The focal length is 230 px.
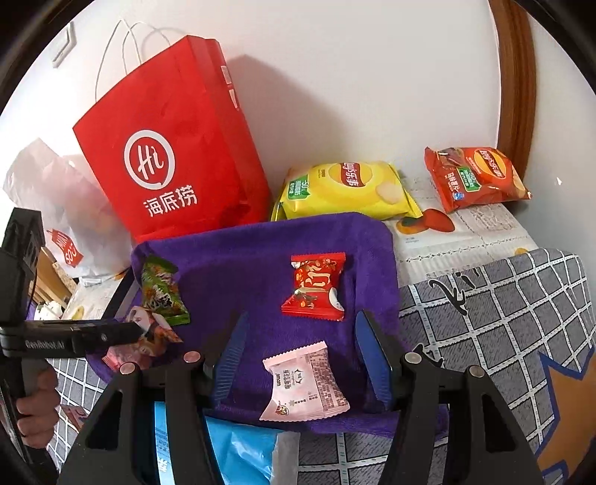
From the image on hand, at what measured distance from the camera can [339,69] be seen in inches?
9.60

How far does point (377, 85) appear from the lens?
0.257 meters

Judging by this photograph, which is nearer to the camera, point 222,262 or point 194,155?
point 194,155

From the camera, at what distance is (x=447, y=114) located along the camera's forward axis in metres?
0.273

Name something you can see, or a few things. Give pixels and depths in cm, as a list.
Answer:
- pale pink packet [306, 384]: 13.2 cm
- red paper bag [175, 149]: 21.4 cm
- green packet [162, 295]: 21.3 cm
- red candy packet [317, 287]: 19.9 cm
- pink panda packet [145, 340]: 16.7 cm
- purple cloth [261, 254]: 26.9 cm

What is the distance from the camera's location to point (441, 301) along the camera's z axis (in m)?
0.177

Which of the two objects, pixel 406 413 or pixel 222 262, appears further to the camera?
pixel 222 262

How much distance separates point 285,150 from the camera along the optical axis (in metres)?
0.333

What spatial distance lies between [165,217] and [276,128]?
20.9 centimetres

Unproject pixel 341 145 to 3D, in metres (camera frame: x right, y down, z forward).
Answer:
(0.061, -0.170, 0.328)

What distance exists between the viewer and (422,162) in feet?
1.111

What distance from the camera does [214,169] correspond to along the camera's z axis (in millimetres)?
234

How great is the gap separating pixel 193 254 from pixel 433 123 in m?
0.423

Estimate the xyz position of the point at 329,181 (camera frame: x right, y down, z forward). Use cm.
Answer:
(3.5, -9.5, 28.9)

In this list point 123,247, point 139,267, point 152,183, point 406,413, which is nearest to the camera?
point 406,413

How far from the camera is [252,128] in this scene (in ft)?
1.005

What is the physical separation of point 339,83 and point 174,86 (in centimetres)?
22.1

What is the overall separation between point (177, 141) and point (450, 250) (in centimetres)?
33.3
